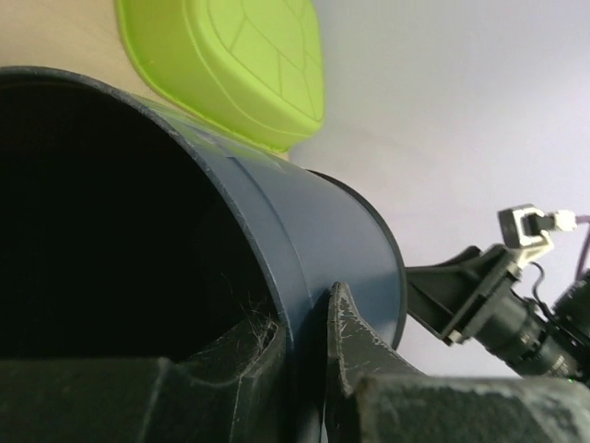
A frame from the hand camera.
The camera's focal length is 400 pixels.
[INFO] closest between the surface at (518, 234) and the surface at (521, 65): the surface at (518, 234)
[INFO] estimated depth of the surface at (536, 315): 34.2 cm
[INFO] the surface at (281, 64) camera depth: 51.2 cm
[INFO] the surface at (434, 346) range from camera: 64.3 cm
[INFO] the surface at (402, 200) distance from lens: 65.4 cm
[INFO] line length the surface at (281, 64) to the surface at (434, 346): 49.8 cm
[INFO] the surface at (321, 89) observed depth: 61.4 cm
